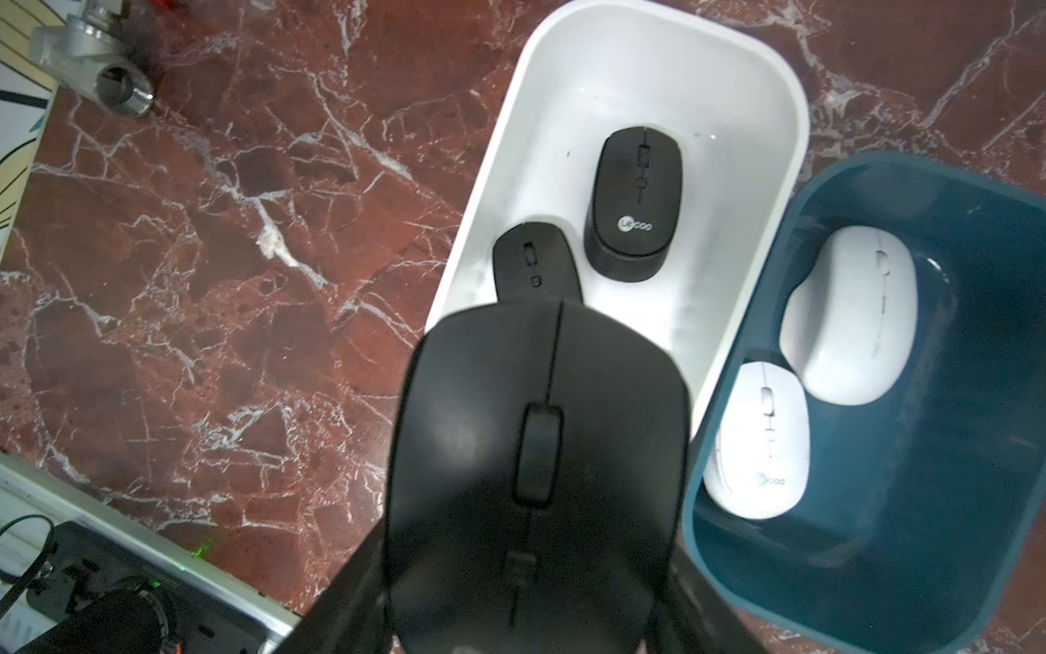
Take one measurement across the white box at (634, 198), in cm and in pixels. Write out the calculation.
Actual span ~ 16.5 cm
Opposite edges: (488, 146), (768, 246)
Span in the image = sqrt((768 - 488)**2 + (246 - 146)**2) = 297 px
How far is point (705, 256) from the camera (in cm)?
25.1
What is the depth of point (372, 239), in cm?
28.9
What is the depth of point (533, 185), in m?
0.273
